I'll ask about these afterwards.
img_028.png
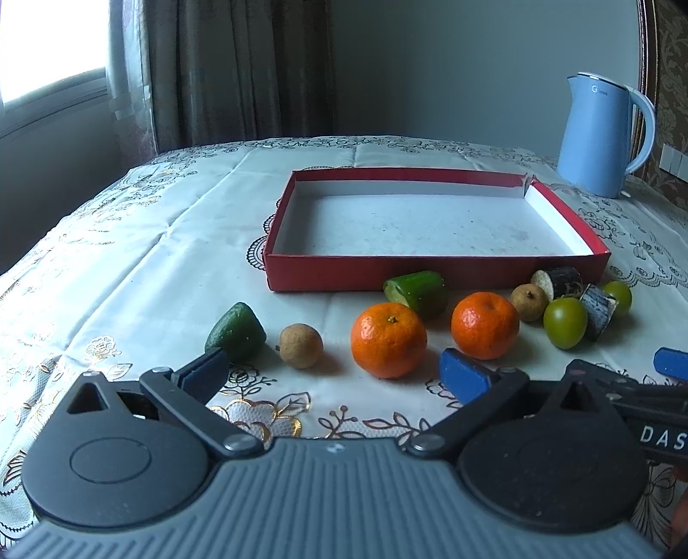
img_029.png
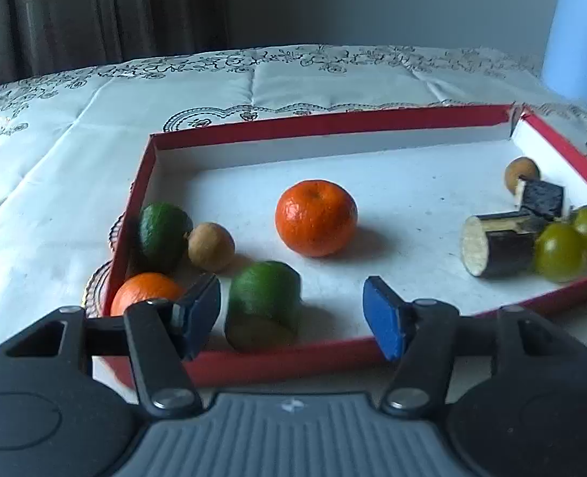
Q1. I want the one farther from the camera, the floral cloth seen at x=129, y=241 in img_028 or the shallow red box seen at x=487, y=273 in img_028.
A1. The floral cloth

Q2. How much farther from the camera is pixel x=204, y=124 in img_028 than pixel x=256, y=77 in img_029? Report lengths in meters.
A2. 0.299 meters

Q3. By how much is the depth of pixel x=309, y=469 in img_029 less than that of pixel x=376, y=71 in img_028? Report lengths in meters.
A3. 1.049 meters

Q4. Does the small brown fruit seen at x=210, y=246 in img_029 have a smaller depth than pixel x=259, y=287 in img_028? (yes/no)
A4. Yes

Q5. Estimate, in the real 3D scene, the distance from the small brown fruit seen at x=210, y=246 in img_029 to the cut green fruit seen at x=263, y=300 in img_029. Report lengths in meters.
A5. 0.055 meters

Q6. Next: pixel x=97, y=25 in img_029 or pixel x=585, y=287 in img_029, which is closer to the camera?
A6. Pixel x=585, y=287 in img_029

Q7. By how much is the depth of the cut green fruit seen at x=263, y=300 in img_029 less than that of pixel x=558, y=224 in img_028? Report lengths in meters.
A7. 0.141 meters

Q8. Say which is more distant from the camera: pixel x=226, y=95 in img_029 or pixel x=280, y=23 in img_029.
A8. Pixel x=280, y=23 in img_029

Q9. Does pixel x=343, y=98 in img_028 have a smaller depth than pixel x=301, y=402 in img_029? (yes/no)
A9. No

